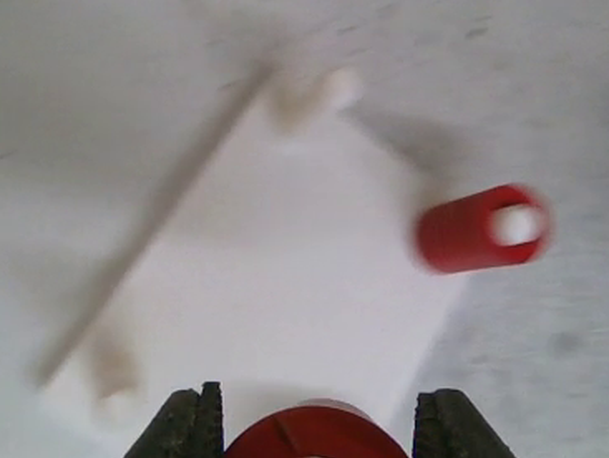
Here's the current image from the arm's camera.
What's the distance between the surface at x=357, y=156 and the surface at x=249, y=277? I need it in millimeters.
Approximately 70 mm.
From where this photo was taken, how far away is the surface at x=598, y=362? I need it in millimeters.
Roughly 314 mm.
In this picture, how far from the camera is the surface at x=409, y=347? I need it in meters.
0.279 m from the camera.
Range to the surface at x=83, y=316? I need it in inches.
The depth is 9.8 in.
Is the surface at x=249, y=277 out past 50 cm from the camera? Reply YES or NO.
NO.
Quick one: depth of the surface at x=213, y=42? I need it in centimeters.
Approximately 27.8 cm.
